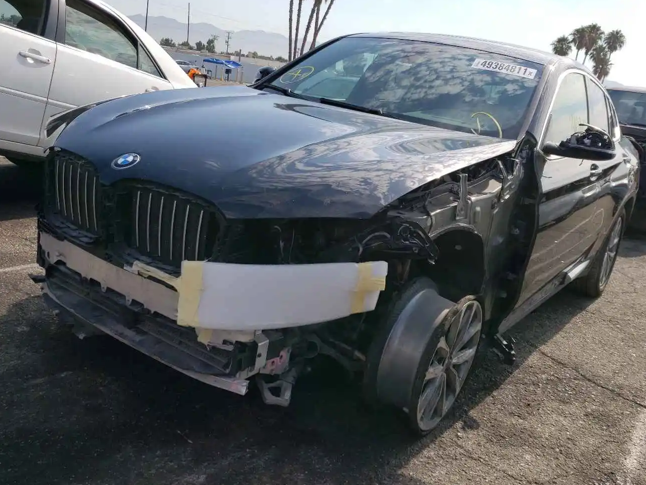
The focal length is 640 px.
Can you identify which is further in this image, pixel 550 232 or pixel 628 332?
pixel 628 332

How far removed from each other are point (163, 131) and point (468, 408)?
202 cm

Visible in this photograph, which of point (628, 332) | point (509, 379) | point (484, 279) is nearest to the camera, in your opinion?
point (484, 279)

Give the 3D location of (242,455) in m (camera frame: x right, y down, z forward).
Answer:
(-0.32, 0.85, 2.58)

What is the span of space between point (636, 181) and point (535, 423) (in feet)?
10.4

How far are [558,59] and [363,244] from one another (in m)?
2.43

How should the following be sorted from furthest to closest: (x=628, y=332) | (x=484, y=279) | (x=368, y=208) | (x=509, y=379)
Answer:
(x=628, y=332) > (x=509, y=379) > (x=484, y=279) > (x=368, y=208)

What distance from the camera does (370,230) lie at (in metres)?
2.34

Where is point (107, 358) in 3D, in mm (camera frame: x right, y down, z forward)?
(-1065, 571, 3170)

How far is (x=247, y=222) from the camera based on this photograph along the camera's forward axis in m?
2.22

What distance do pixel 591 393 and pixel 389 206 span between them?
220cm

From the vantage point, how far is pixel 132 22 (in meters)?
5.88

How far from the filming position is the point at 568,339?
4.54 meters

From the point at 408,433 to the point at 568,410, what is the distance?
44.7 inches

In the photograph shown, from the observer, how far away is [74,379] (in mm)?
2937

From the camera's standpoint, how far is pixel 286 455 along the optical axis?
2.64 metres

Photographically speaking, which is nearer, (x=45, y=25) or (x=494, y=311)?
(x=494, y=311)

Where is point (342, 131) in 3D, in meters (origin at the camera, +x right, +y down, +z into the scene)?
(0.09, -0.49, 2.85)

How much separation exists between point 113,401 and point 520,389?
85.9 inches

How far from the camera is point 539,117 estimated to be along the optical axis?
3381 millimetres

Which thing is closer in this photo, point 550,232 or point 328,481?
point 328,481

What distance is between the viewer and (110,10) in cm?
556

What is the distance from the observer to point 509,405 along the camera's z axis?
340 centimetres
